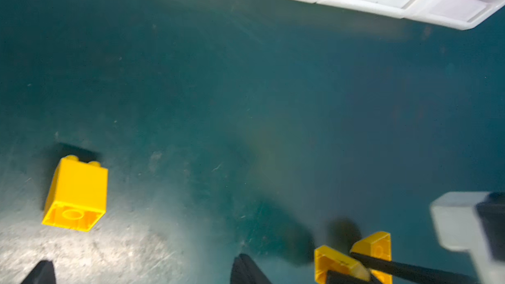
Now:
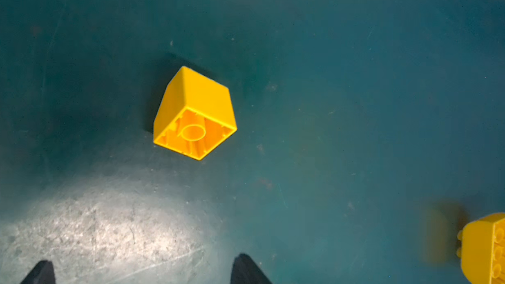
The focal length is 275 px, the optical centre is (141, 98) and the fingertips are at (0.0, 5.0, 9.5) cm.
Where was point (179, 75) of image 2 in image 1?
[59, 166]
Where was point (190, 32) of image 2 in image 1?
[74, 122]
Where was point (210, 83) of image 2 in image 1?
[89, 168]
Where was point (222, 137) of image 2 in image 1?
[98, 217]
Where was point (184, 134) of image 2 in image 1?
[66, 215]
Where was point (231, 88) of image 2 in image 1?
[113, 165]
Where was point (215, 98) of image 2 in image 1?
[88, 186]
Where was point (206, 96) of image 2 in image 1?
[78, 187]
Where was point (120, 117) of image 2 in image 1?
[13, 202]
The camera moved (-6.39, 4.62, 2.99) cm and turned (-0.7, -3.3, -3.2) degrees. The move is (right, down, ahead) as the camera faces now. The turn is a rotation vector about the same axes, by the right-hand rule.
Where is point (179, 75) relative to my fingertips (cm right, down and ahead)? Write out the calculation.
In image 1: (59, 166)
Lens distortion: small
Without the rotation = (59, 166) rotated by (0.7, 3.3, 3.2) degrees = (73, 157)
Shift in x = 73 - 179 = -106 px
Pixels from centre = 73 - 141 = -68 px
Depth = (focal length * move right - pixels from centre * move ahead) / shift = (275 * (-6.39) - (-68) * 2.99) / (-106) = (-1757.25 - (-203.32)) / (-106) = -1553.93 / (-106) = 14.7 cm
Right of the camera = (x - centre x) * depth / focal length = (179 - 141) * 14.7 / 275 = 2.0 cm
Down from the camera = (y - centre y) * depth / focal length = (75 - 98) * 14.7 / 275 = -1.2 cm
Offset = (right, down, depth) - fingertips = (2.0, -1.2, 14.7) - (0.0, 5.0, 9.5) = (2.0, -6.2, 5.2) cm
Is that point where the fingertips would close? no
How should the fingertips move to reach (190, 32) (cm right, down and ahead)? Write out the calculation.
In image 1: (74, 122)
Lens distortion: small
Without the rotation = (74, 122) rotated by (0.7, 3.3, 3.2) degrees = (89, 115)
Shift in x = 89 - 190 = -101 px
Pixels from centre = 89 - 141 = -52 px
Depth = (focal length * move right - pixels from centre * move ahead) / shift = (275 * (-6.39) - (-52) * 2.99) / (-101) = (-1757.25 - (-155.48)) / (-101) = -1601.77 / (-101) = 15.9 cm
Right of the camera: about 2.8 cm
Down from the camera: about -3.5 cm
Offset = (right, down, depth) - fingertips = (2.8, -3.5, 15.9) - (0.0, 5.0, 9.5) = (2.8, -8.5, 6.4) cm
Is that point where the fingertips would close? no
